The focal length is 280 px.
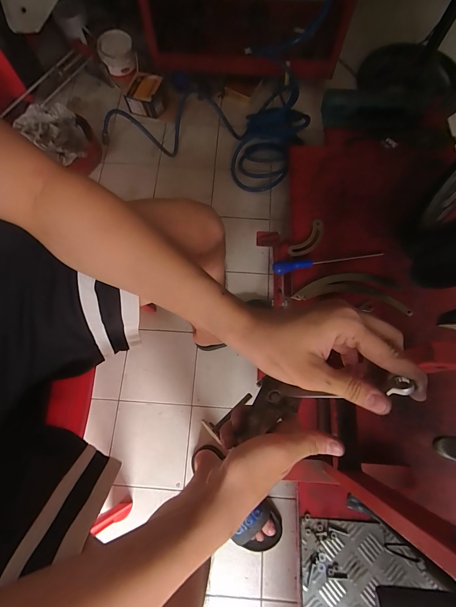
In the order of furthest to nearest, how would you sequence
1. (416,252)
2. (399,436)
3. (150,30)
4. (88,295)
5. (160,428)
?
(150,30) → (160,428) → (399,436) → (416,252) → (88,295)

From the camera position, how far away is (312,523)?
20.60 inches

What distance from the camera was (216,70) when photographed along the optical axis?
1028 mm

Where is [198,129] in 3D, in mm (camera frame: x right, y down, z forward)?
(-106, -626, 1023)

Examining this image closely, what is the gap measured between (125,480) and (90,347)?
468 millimetres

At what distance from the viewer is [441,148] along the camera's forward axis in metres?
0.73

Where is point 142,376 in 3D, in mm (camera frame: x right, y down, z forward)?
(-237, 203, 791)

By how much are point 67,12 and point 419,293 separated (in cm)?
143.1

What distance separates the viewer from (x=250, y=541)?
641mm

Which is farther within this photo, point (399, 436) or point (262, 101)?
point (262, 101)

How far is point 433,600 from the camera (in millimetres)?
312

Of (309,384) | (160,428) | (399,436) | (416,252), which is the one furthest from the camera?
(160,428)

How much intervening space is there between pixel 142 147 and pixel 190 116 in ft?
0.68

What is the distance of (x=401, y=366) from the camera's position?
20.3cm

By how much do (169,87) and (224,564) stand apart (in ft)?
4.84

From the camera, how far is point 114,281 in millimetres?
284

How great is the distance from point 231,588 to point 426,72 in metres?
1.65

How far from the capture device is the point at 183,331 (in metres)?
0.82

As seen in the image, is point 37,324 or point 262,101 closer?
point 37,324

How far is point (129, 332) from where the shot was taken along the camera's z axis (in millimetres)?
423

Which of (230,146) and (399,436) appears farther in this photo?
(230,146)

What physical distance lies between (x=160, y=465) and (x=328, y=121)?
39.78 inches

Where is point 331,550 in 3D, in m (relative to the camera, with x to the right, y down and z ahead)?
(0.183, 0.440, 0.505)
